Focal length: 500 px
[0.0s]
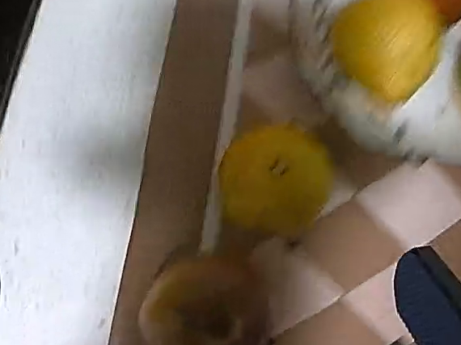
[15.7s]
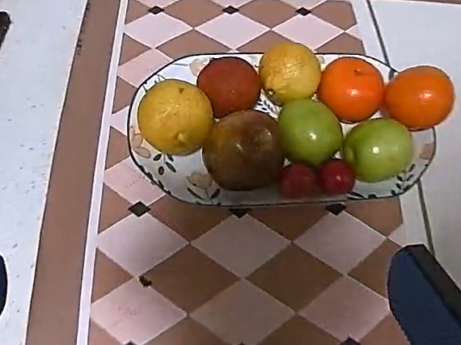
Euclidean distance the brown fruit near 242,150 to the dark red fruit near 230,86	7cm.
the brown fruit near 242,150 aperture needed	6cm.
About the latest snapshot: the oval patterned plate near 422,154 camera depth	41cm.
